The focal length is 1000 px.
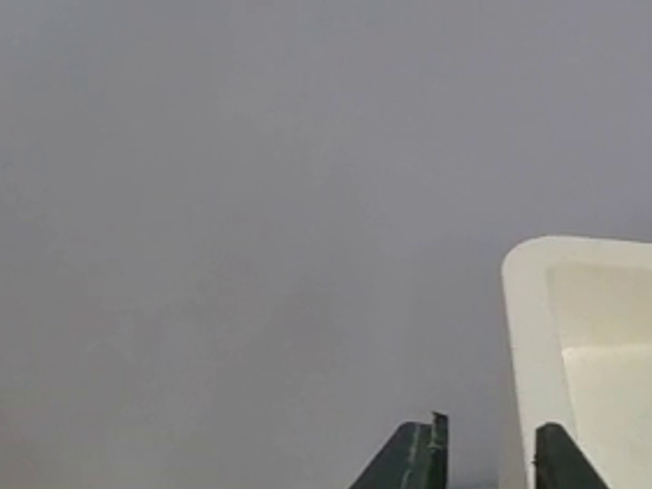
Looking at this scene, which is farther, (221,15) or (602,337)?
(221,15)

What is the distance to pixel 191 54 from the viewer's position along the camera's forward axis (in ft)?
1.521

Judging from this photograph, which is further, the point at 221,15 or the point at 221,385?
the point at 221,385

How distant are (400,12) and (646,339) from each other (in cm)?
20.4

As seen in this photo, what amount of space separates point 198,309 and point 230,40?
0.485 feet

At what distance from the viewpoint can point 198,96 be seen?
47.4 centimetres

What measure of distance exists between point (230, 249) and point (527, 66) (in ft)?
0.569

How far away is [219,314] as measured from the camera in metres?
0.539

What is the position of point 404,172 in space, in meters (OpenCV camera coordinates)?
(0.041, -0.035, 0.498)

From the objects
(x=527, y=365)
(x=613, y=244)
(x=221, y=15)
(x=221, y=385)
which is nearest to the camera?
(x=527, y=365)

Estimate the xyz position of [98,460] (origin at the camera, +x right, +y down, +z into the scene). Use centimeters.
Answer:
(-12.7, 12.4, 59.2)

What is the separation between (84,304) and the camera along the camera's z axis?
1.752 feet

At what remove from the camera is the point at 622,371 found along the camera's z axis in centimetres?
31.0

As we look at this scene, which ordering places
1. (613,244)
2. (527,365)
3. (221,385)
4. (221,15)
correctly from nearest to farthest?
(527,365)
(613,244)
(221,15)
(221,385)

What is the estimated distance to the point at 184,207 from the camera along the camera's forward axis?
50.5 centimetres

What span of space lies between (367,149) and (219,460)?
21.7 centimetres

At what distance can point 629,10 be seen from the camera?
0.454 meters

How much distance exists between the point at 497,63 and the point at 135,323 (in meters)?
0.230

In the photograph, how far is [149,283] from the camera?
1.734ft

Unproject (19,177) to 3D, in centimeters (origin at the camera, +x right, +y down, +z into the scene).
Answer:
(-13.8, -3.0, 49.5)

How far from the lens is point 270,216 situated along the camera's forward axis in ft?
1.671

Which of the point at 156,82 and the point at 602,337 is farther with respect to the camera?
the point at 156,82

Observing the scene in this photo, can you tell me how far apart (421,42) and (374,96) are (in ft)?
0.110
